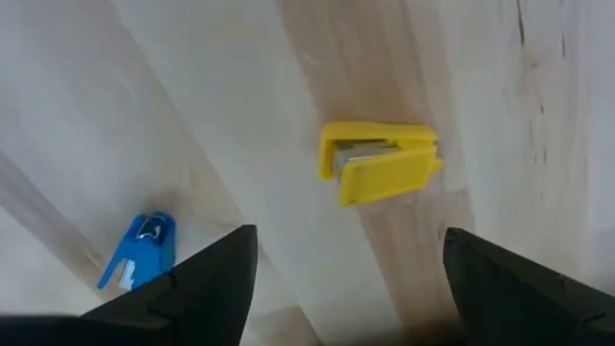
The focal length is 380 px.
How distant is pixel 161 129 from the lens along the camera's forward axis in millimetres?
127

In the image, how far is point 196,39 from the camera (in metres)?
0.112

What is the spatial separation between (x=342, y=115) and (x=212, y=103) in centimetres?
4.2

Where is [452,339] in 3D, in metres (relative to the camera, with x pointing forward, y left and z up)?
(0.192, -0.076, -0.087)

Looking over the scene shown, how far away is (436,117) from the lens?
0.408 feet

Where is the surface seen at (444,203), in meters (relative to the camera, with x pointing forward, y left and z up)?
(0.143, -0.053, -0.012)

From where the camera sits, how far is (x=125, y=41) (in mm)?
112

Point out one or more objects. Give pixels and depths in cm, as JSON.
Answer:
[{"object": "bench", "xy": [85, 105], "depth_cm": 12.3}, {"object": "yellow stapler", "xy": [379, 163], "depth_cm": 11.3}]

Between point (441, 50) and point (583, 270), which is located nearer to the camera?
point (441, 50)

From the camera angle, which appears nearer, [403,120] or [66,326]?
[66,326]

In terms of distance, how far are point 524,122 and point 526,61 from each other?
2.1cm

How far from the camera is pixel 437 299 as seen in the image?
173 millimetres

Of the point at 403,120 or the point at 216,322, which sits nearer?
the point at 216,322

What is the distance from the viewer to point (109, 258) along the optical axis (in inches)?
6.31

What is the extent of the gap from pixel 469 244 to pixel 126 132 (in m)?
0.112

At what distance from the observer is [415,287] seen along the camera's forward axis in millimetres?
169

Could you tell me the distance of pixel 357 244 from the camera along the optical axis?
15.5 centimetres

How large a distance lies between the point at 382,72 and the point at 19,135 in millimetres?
123
